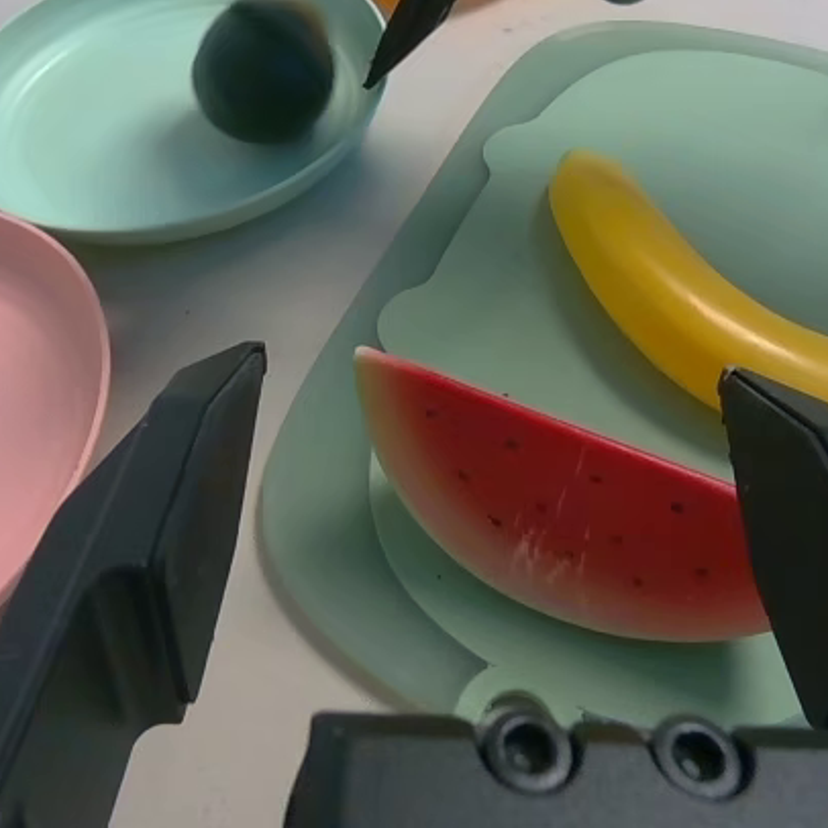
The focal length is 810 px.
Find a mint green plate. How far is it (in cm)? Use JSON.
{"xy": [74, 129], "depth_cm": 34.8}
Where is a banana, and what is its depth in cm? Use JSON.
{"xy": [663, 296], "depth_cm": 24.4}
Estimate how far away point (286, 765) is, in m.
0.197
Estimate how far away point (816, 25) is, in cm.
36.4
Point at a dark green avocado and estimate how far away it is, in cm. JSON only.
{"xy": [266, 64], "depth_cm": 30.8}
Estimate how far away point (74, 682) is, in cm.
7.3
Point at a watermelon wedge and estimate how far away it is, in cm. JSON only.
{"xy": [600, 533], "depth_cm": 18.2}
